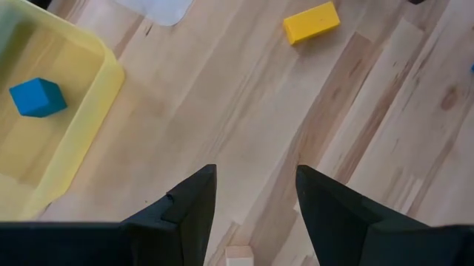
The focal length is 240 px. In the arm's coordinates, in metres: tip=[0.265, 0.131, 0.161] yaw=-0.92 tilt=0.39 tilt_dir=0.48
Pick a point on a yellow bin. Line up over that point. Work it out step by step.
Yellow bin: pixel (49, 51)
Going straight down, the gripper lands at: (237, 156)
Offset right in the picture ≈ -0.211 m
Offset up in the picture ≈ 0.119 m
Picture right, in the arm's axes = (cos(yaw), sin(yaw)) = (cos(-0.92), sin(-0.92)) = (0.606, -0.796)
Picture up, in the arm's axes = (-sin(yaw), cos(yaw)) = (0.796, 0.606)
Move = offset right × picture right + offset up × picture up = -0.211 × (0.606, -0.796) + 0.119 × (0.796, 0.606) = (-0.033, 0.240) m
New position = tip + move = (0.265, 0.131) + (-0.033, 0.240) = (0.232, 0.371) m
Length of the move = √((-0.033)² + 0.240²) = 0.242 m
Lined up before the move (within 0.02 m)? 0.242 ≥ 0.02, so no
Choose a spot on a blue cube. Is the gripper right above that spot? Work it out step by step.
Blue cube: pixel (37, 95)
Going straight down, the gripper lands at: (237, 156)
Offset right in the picture ≈ -0.201 m
Offset up in the picture ≈ 0.063 m
Picture right, in the arm's axes = (cos(yaw), sin(yaw)) = (cos(-0.92), sin(-0.92)) = (0.606, -0.796)
Picture up, in the arm's axes = (-sin(yaw), cos(yaw)) = (0.796, 0.606)
Move = offset right × picture right + offset up × picture up = -0.201 × (0.606, -0.796) + 0.063 × (0.796, 0.606) = (-0.072, 0.198) m
New position = tip + move = (0.265, 0.131) + (-0.072, 0.198) = (0.193, 0.329) m
Length of the move = √((-0.072)² + 0.198²) = 0.211 m
Lined up (within 0.02 m)? 0.211 ≥ 0.02, so no
